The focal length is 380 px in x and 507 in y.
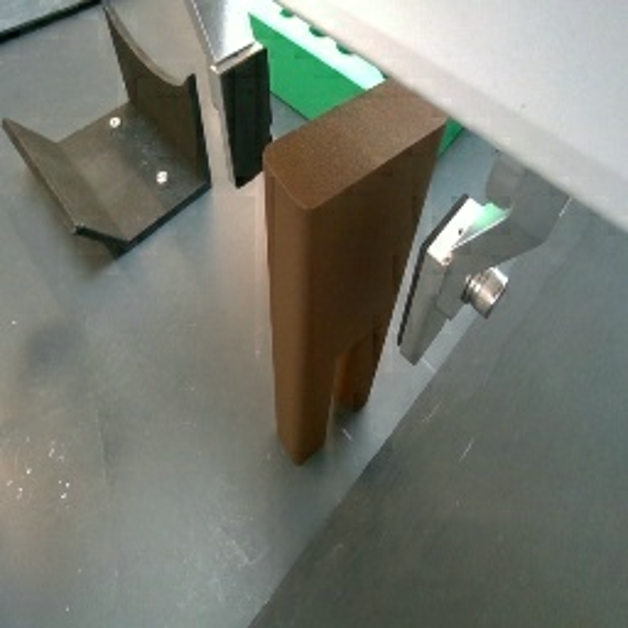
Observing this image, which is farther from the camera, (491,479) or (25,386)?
(25,386)

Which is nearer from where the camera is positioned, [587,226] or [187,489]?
[187,489]

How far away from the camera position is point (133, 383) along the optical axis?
240 millimetres

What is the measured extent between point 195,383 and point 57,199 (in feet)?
0.439

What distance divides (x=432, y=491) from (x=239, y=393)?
0.122 metres

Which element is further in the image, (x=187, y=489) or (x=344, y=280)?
(x=187, y=489)

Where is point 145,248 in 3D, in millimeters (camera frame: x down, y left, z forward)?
(-37, 122, 289)

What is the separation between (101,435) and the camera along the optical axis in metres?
0.225

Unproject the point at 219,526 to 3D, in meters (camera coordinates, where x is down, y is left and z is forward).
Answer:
(0.086, 0.047, 0.206)

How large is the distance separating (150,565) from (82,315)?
0.138 m

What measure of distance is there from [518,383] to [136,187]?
28.9 cm

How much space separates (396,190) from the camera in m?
0.119

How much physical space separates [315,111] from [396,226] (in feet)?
0.822

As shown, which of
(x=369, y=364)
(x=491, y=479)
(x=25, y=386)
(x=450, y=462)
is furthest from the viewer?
(x=25, y=386)

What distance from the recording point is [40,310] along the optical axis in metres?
0.262

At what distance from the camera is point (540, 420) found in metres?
0.167

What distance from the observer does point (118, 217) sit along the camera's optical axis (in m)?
0.292

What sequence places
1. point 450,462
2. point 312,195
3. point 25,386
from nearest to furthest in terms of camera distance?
point 312,195
point 450,462
point 25,386

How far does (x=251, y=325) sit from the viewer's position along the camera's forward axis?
262 millimetres

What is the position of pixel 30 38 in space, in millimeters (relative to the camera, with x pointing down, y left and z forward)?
(-226, 301, 414)

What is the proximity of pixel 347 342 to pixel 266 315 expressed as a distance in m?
0.116

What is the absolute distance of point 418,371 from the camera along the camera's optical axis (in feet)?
0.824

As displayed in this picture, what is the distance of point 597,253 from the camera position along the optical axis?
0.759ft
